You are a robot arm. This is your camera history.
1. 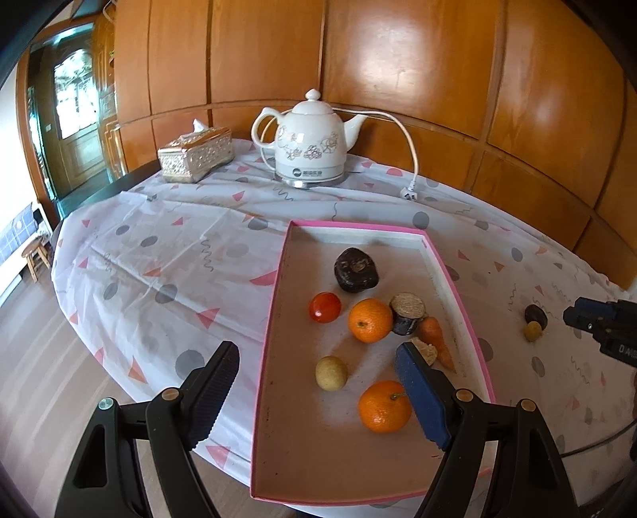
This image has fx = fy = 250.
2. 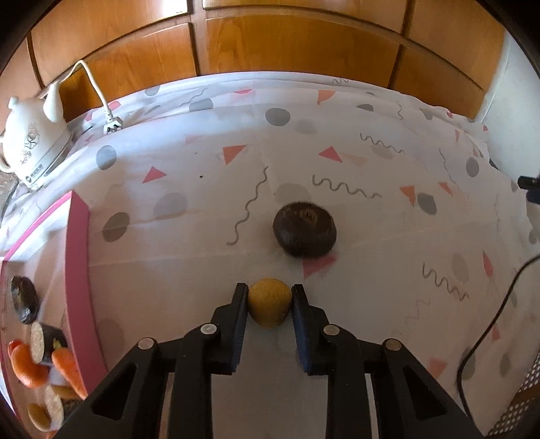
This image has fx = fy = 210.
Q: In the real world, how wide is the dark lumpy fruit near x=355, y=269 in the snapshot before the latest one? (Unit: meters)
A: about 0.045 m
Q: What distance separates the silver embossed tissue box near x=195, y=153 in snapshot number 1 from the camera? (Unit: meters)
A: about 0.452 m
